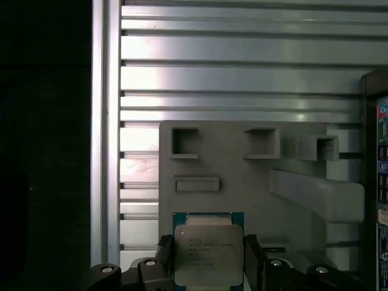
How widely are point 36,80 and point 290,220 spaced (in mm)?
1244

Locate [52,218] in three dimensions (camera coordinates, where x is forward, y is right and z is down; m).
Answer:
(1.113, -0.656, 0.324)

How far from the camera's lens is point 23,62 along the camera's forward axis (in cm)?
110.8

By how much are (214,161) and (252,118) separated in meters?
0.075

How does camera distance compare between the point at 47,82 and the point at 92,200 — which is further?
the point at 47,82

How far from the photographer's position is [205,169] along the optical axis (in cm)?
30.7

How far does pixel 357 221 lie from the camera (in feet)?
0.561

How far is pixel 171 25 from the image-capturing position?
1.022ft

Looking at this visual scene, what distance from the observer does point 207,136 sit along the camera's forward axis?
12.08 inches

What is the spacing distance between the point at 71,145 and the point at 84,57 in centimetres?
41.5

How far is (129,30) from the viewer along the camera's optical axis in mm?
312

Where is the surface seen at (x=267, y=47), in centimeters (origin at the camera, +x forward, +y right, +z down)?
(31.5, 9.8, -13.4)

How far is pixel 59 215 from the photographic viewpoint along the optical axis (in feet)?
3.652

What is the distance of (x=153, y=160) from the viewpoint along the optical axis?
0.310 metres

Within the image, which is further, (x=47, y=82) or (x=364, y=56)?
(x=47, y=82)

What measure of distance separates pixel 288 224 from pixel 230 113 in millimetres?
163

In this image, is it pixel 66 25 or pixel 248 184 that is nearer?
pixel 248 184

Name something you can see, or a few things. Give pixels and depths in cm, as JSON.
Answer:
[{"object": "grey fixture plate", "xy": [242, 182], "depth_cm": 30.8}, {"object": "cpu", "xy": [207, 255], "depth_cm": 14.7}]
